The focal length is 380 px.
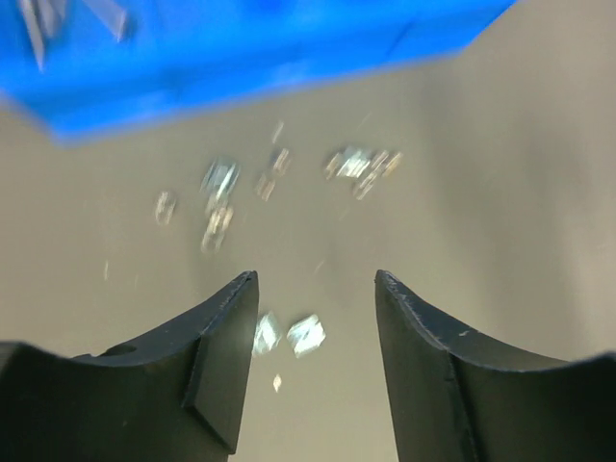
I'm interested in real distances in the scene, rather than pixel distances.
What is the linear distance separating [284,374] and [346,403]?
53 mm

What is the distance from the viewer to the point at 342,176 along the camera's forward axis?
0.297m

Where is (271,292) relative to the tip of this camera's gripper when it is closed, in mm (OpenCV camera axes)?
(-31, 26, 130)

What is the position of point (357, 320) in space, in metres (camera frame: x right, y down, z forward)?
(0.035, 0.069, 0.292)

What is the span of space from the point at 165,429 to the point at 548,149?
383 millimetres

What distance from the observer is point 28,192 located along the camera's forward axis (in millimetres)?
251

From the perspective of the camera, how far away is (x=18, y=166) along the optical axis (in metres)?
0.251

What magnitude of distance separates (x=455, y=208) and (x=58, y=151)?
0.305 metres

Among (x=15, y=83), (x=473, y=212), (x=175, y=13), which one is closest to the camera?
(x=15, y=83)

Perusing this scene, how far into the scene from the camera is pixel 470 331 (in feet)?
0.288

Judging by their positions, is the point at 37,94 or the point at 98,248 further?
the point at 98,248

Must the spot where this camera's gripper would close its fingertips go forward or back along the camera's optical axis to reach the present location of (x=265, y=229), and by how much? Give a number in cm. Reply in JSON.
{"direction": "forward", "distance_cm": 13.3}

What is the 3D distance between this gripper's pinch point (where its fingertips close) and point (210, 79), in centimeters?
15.0

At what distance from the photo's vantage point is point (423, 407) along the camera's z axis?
0.260ft

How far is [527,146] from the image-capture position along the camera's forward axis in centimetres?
33.7

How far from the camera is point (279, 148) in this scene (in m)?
0.290

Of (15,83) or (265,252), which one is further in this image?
(265,252)

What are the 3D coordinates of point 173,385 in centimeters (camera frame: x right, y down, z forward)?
(-2.4, 2.6, 6.4)

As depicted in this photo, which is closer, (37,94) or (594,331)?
(37,94)

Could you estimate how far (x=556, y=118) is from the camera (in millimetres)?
346

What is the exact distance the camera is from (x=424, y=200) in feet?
1.023

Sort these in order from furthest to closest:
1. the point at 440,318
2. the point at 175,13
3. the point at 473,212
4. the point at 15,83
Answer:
the point at 473,212
the point at 175,13
the point at 15,83
the point at 440,318

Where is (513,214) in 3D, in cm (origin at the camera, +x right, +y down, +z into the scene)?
(17.6, -1.5, 32.8)

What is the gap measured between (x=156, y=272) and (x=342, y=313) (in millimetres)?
139

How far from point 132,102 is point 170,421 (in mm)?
214

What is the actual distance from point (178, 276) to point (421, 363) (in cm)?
22.1

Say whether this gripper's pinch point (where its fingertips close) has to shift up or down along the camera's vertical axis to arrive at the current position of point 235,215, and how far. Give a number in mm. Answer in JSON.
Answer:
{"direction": "up", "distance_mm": 31}
